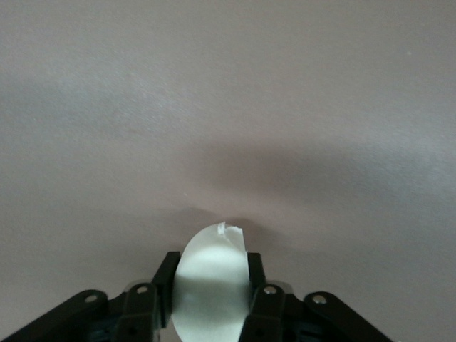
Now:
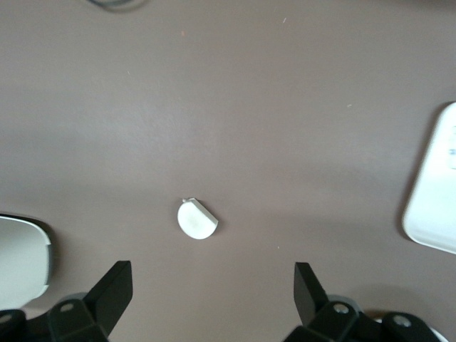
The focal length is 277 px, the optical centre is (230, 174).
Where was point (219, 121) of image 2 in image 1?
[299, 19]
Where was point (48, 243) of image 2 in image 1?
out of view
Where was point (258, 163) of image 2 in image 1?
[387, 140]
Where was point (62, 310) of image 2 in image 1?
on the gripper
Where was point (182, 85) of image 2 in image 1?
out of view
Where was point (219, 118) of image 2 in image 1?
[300, 11]
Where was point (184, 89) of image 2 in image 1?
out of view
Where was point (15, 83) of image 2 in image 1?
out of view
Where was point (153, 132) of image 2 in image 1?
[122, 33]
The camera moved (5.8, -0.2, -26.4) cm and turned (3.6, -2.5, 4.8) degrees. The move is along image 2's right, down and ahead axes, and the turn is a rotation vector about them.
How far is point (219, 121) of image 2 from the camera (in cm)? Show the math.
In image 1: (299, 19)
Lens distortion: small
With the camera's turn undone = (299, 19) rotated by (-3.6, 2.5, -4.8) degrees = (297, 34)
Parallax in y = 34 − 121 = -87 px
Pixels from centre = 34 − 174 = -140 px
Depth = (focal length × move down − pixels from centre × move ahead) ÷ parallax = (277 × (-0.2) − (-140) × (-26.4)) ÷ (-87) = (-55.4 − 3696) ÷ (-87) = -3751.4 ÷ (-87) = 43.1 cm
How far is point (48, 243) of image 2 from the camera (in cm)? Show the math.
In image 1: out of view, so can't triangulate
Estimated depth ≈ 44.7 cm
